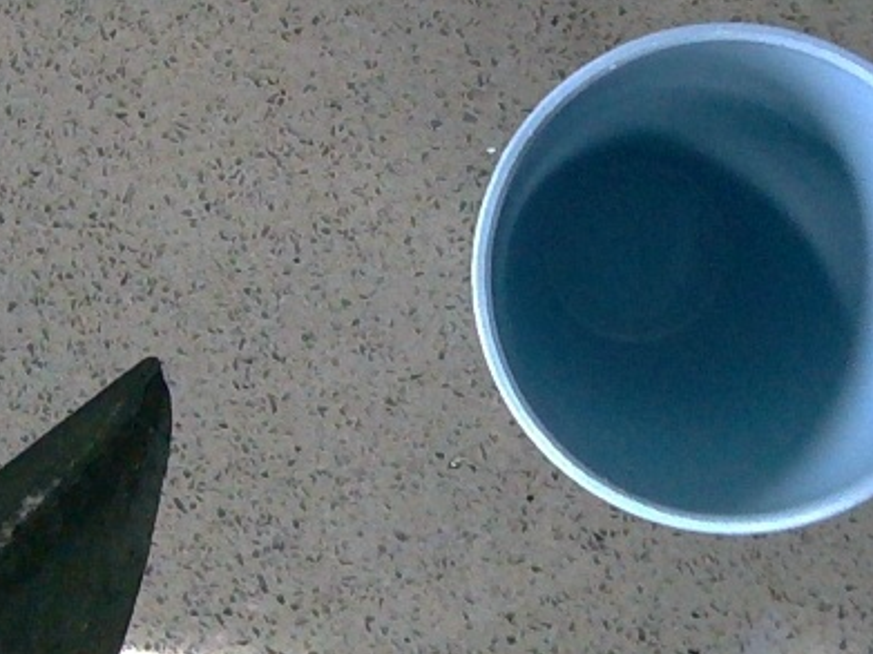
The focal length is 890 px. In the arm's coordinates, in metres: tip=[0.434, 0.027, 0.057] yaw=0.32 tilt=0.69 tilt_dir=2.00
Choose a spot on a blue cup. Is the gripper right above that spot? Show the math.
Blue cup: at (731, 231)
Where the gripper would land: (521, 381)
Gap right in the picture: about 0.056 m
Gap up in the picture: about 0.036 m
Picture right, in the arm's axes = (cos(yaw), sin(yaw)) = (cos(0.32), sin(0.32)) = (0.949, 0.315)
Picture up, in the arm's axes = (-sin(yaw), cos(yaw)) = (-0.315, 0.949)
Move = gap right * picture right + gap up * picture up = 0.056 * (0.949, 0.315) + 0.036 * (-0.315, 0.949) = (0.042, 0.052) m
Target = tip + move = (0.434, 0.027) + (0.042, 0.052) = (0.476, 0.079) m
Length of the move = sqrt(0.042^2 + 0.052^2) = 0.067 m
Lined up (within 0.02 m)? 0.067 >= 0.02, so no
